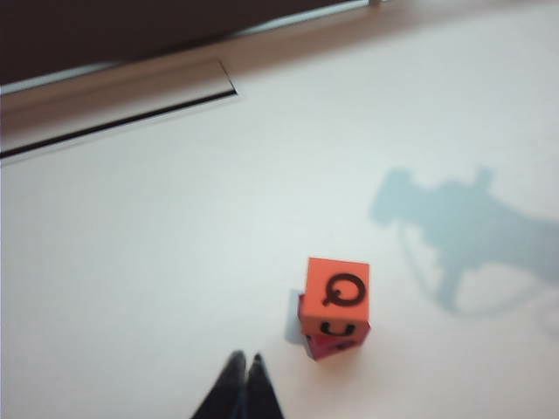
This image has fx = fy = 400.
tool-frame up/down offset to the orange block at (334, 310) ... down by 14 centimeters
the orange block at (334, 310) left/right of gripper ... right
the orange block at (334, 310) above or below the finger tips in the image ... above
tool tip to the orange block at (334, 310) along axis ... 17 centimeters
